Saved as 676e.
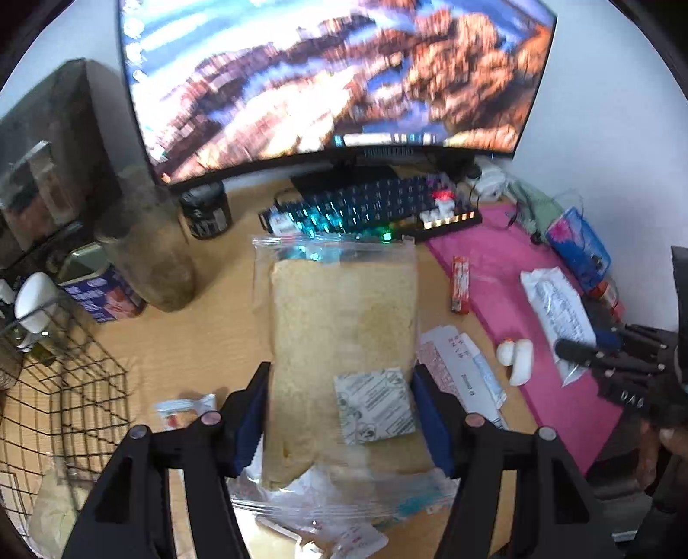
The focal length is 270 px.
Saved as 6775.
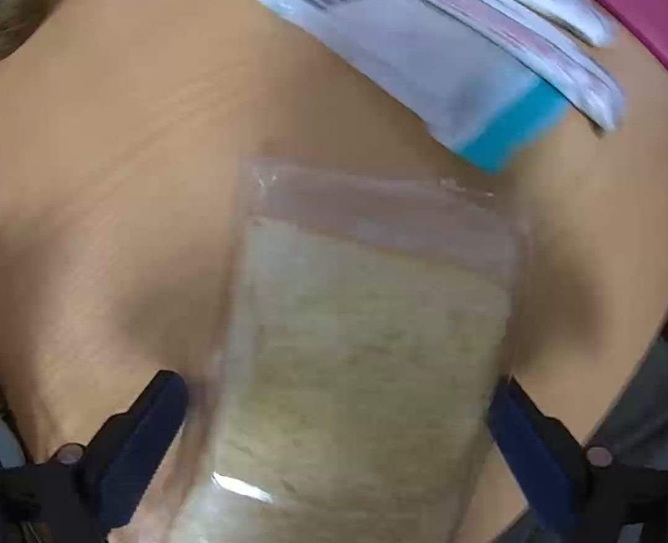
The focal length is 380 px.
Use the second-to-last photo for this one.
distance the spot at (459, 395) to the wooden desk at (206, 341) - 24.6 centimeters
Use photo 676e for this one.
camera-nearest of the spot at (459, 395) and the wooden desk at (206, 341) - The spot at (459, 395)
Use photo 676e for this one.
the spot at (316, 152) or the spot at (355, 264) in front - The spot at (355, 264)
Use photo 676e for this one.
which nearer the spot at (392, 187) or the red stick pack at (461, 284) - The red stick pack at (461, 284)
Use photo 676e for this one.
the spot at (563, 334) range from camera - 16.8 centimeters
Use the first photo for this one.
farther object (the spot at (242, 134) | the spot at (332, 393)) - The spot at (242, 134)
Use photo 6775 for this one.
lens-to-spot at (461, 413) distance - 11.0 centimeters
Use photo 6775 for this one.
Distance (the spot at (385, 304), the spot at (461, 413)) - 4.3 centimeters
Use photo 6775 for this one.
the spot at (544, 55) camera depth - 12.7 centimeters
